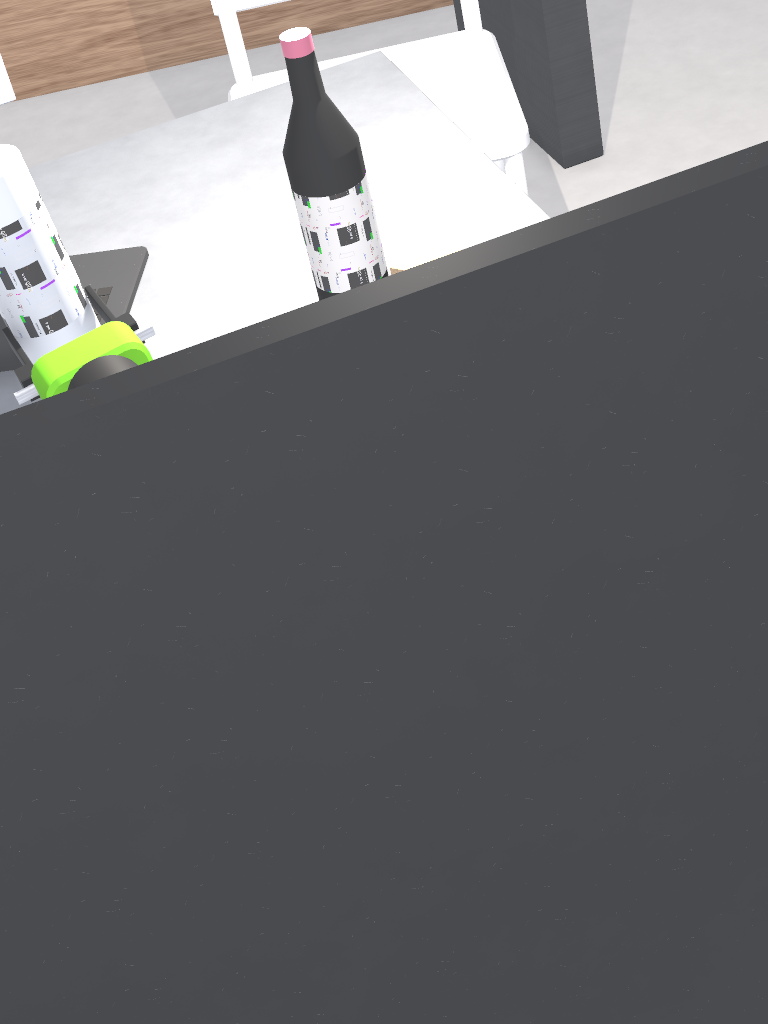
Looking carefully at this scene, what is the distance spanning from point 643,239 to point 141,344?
697 millimetres

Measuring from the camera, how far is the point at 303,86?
1.570 metres

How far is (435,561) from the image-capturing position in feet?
2.674

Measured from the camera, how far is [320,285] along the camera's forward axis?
169.7 cm

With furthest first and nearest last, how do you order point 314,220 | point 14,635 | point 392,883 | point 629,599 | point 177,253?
point 177,253 > point 314,220 > point 392,883 > point 629,599 > point 14,635

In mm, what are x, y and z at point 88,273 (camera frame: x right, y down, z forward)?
(-333, -269, 1877)

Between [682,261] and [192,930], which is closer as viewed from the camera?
[682,261]

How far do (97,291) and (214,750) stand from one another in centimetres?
109.4

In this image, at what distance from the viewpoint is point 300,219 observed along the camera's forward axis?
1.658 meters

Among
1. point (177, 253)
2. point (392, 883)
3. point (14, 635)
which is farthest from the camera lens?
point (177, 253)

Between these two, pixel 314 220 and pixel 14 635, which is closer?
pixel 14 635

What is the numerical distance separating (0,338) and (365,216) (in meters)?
0.401

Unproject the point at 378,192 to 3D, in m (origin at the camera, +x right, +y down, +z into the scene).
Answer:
(-0.006, -0.368, 1.921)

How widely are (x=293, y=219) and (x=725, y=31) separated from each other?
78.05 inches

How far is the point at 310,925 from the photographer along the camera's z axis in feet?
3.058

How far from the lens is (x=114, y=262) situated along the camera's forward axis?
1886mm

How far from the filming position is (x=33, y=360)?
1492 millimetres

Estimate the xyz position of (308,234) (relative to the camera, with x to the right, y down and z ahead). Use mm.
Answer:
(-75, -276, 1658)

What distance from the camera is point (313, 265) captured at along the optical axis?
5.532 feet

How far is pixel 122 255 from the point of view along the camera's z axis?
189.5cm

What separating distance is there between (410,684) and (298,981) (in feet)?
0.707

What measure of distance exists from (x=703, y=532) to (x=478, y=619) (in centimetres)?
12.8
